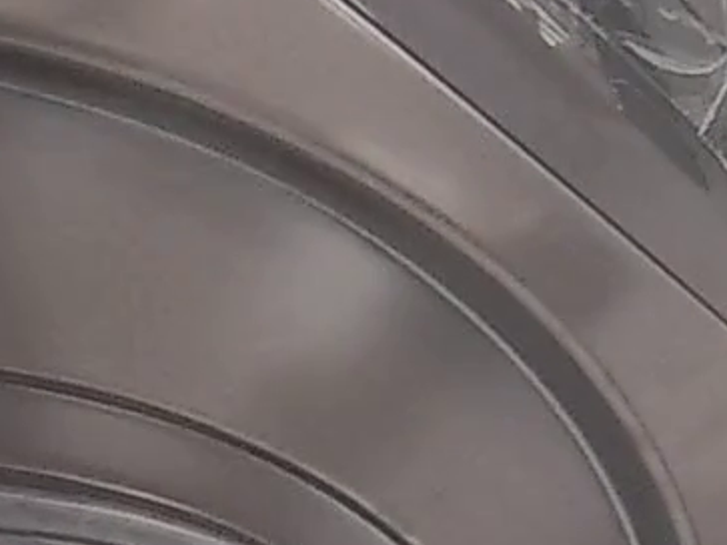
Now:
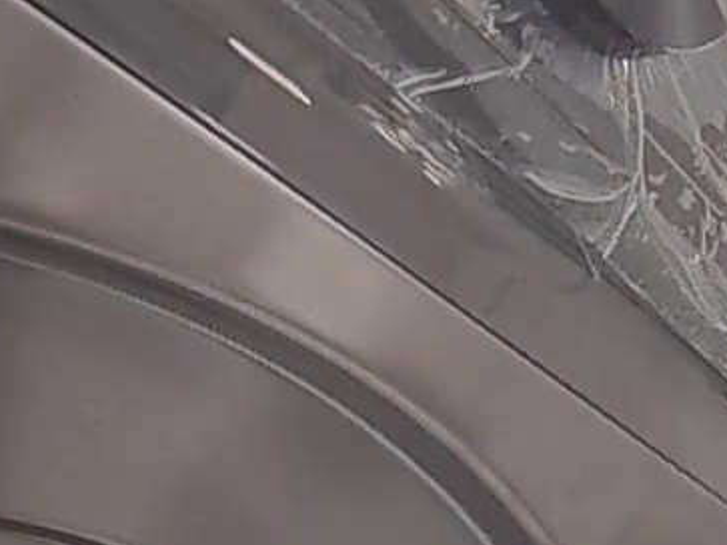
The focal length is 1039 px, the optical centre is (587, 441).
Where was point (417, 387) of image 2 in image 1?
[515, 261]
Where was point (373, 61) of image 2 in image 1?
out of view
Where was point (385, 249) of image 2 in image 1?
[487, 113]
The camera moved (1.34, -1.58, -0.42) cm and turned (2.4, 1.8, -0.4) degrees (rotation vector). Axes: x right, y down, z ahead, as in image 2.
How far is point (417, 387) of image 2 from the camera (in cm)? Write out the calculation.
In image 1: (515, 261)
Lens distortion: small
Corrected for the turn = (515, 261) rotated by (-2.4, -1.8, 0.4) degrees = (484, 305)
Shift in y = 305 − 387 = -82 px
Pixels from centre = 305 − 441 = -136 px
Depth = (focal length × move down − pixels from centre × move ahead) ÷ shift = (1039 × (-1.58) − (-136) × (-0.42)) ÷ (-82) = (-1641.62 − 57.12) ÷ (-82) = -1698.74 ÷ (-82) = 20.7 cm
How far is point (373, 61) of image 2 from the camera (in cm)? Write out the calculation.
In image 1: out of view, so can't triangulate
Depth ≈ 16.5 cm
